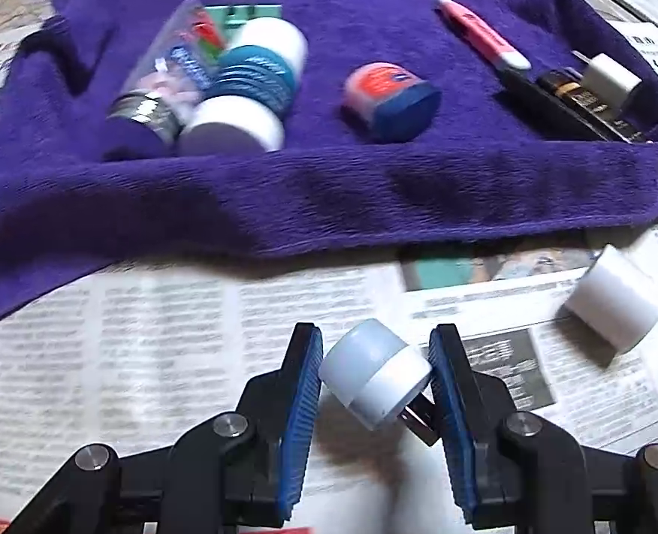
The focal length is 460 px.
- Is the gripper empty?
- No, it is holding a small white and pale grey object.
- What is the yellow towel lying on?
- The towel is purple; it's on newspaper.
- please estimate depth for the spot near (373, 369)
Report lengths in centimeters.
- 11 centimetres
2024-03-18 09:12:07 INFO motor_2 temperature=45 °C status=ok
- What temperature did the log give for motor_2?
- The log gave a temperature of 45 °C for motor_2.
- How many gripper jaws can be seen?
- Two gripper jaws can be seen.
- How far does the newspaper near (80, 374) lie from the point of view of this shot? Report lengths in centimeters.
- 13 centimetres
